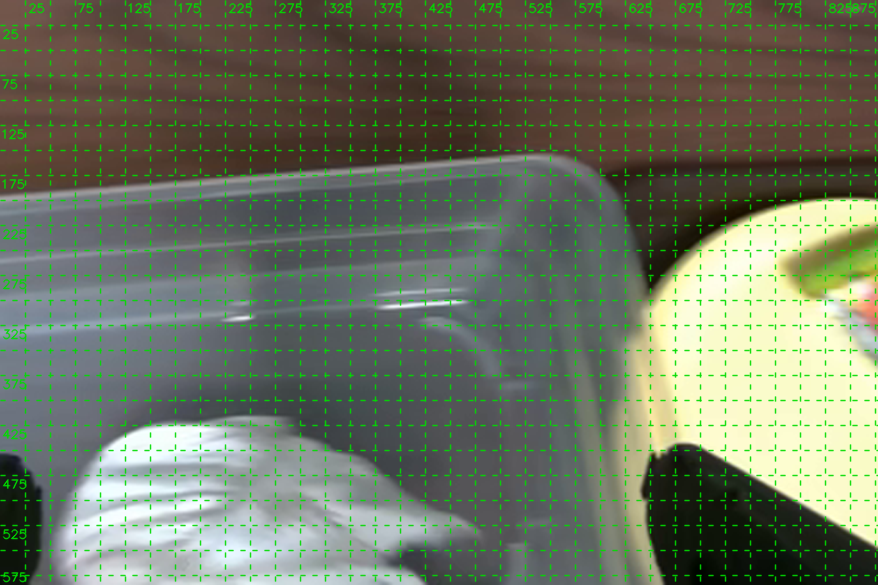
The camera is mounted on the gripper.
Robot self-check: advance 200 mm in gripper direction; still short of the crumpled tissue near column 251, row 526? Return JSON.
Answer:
{"estimate": false}
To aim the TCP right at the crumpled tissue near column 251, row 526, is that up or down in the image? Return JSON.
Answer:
{"estimate": "down"}
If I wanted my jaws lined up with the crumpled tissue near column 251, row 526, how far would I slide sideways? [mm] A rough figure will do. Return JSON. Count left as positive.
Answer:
{"left_mm": 25}
